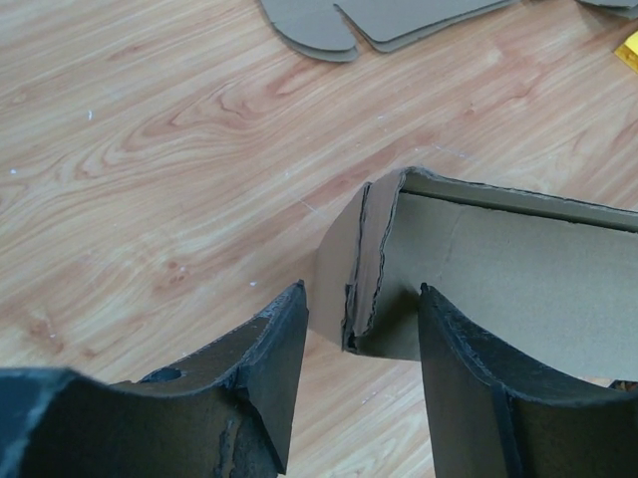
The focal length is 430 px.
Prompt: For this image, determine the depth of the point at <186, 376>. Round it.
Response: 0.08 m.

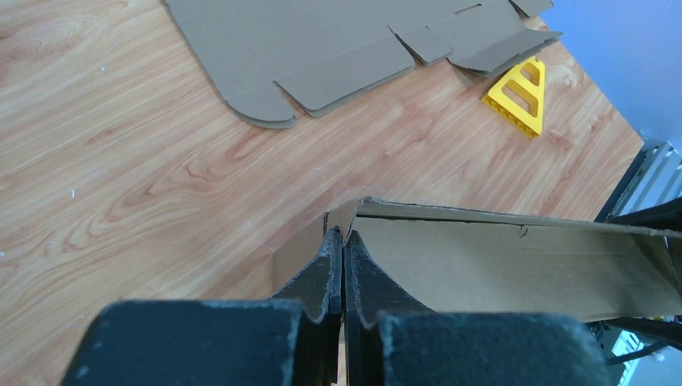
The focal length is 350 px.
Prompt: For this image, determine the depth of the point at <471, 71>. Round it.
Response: 0.49 m.

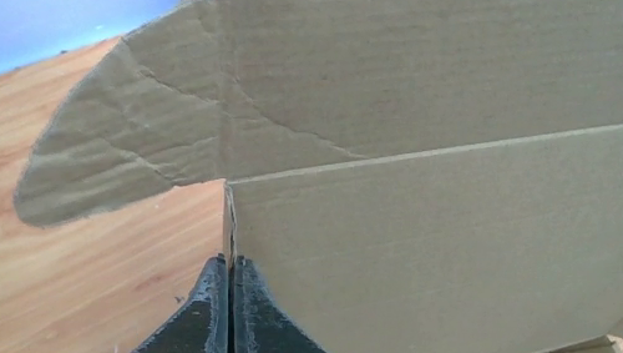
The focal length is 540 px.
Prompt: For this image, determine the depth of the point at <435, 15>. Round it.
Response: 0.13 m.

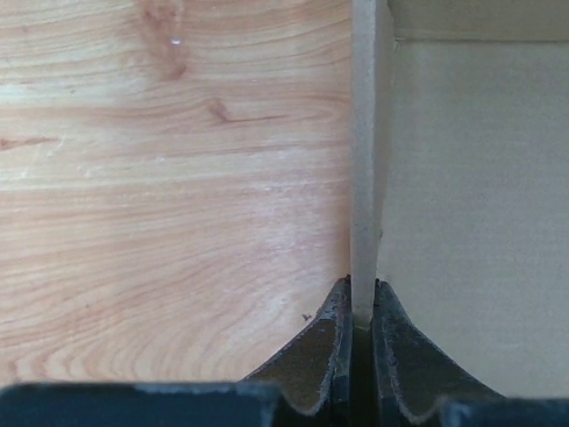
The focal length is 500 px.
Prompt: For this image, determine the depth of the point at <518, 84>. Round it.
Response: 0.16 m.

